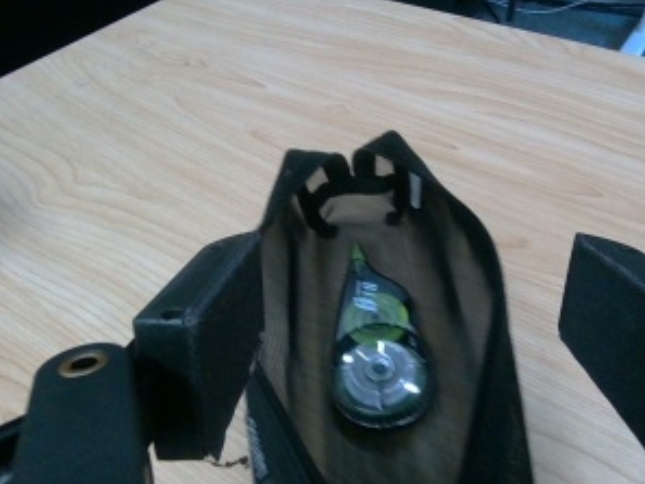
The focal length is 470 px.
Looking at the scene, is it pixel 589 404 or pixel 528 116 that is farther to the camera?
pixel 528 116

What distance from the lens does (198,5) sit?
0.532m

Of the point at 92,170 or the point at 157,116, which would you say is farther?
the point at 157,116

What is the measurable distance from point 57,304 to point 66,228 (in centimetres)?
6.1

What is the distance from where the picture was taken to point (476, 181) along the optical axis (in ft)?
0.984

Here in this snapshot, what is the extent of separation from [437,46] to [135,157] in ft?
0.900

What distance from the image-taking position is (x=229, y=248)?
94 millimetres

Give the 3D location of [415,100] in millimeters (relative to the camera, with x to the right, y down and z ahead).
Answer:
(74, -112, 368)

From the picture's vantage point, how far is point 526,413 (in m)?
0.200

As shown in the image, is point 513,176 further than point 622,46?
No

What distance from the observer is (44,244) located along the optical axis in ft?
1.013

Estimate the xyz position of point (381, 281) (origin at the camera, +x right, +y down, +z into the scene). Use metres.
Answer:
(0.031, 0.020, 0.241)

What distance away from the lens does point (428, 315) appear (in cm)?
23.4

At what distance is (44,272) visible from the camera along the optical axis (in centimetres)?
29.3

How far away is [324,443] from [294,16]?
0.430 m

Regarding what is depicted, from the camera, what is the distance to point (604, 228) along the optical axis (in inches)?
10.27

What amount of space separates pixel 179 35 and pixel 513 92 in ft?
1.085

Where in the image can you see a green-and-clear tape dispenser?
(374, 348)
